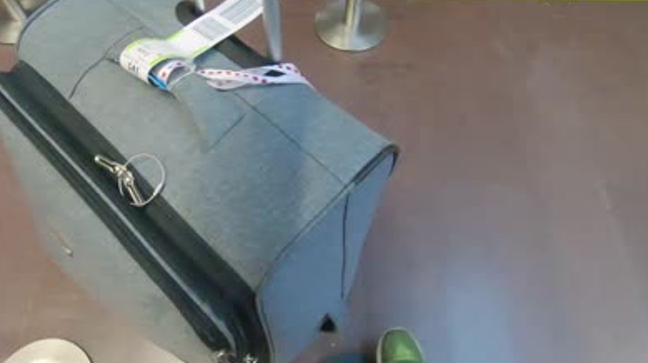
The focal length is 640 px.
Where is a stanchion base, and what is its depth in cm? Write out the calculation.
Pixel: (347, 35)
Endpoints: (315, 25), (385, 29)
Size in pixels = √((385 − 315)² + (29 − 25)²) = 70 px
Actual size ≈ 31.0 cm
Depth = focal length × actual size / size in pixels = 640 × 31.0 / 70 = 283.4 cm
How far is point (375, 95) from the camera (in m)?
2.654
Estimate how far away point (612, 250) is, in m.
2.275
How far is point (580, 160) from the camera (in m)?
2.474
